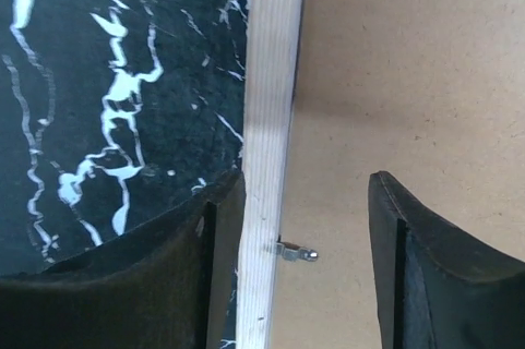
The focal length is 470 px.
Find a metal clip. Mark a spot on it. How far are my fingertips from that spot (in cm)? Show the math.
Where the fingertips would meet: pixel (303, 182), depth ≈ 14.9 cm
Metal clip: pixel (294, 252), depth ≈ 21.7 cm
Ahead = object depth - fingertip depth = 21.7 - 14.9 = 6.8 cm
Right of the fingertips ≈ -0.8 cm
Down from the fingertips ≈ 4.1 cm
Distance = sqrt(ahead^2 + right^2 + down^2) = sqrt(6.8^2 + (-0.8)^2 + 4.1^2) = 8.0 cm
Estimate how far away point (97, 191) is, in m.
0.23
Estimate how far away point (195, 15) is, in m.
0.18
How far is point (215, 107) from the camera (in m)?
0.20
